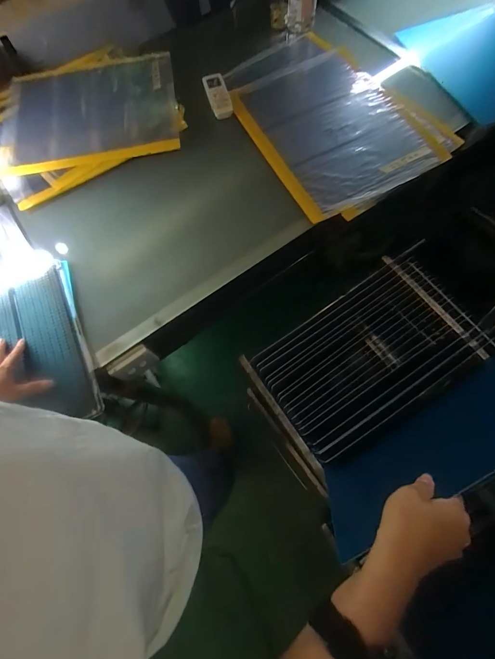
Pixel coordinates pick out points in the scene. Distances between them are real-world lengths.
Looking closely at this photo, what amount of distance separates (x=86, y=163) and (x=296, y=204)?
19.74 inches

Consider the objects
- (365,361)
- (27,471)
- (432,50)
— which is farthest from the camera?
(432,50)

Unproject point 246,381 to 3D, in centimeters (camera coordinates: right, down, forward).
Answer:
(-0.3, 21.4, 127.7)

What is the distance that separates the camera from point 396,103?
0.78 metres

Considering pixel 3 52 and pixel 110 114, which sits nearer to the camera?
pixel 110 114

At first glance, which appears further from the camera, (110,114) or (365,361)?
(110,114)

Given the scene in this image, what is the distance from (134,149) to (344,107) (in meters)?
0.54

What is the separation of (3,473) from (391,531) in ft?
1.12

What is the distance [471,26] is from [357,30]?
475mm

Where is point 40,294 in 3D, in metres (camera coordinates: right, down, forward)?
(-0.426, -0.072, 0.636)

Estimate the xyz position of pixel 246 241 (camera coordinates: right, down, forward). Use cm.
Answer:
(-0.2, -19.9, 69.5)

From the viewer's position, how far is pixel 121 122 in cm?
82.7

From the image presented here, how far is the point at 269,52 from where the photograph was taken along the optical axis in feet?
2.84

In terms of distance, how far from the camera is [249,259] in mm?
643

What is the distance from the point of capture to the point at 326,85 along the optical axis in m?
0.80

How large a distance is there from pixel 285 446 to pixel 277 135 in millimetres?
922

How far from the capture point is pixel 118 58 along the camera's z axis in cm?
84.0

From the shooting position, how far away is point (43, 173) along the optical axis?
72.5cm

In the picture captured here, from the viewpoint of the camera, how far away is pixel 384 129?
0.75 m

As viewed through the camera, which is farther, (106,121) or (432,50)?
(432,50)

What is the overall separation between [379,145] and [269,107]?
292 millimetres

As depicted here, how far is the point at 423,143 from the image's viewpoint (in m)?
0.72

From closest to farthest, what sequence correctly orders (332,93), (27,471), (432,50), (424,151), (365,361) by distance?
(27,471) → (365,361) → (424,151) → (332,93) → (432,50)
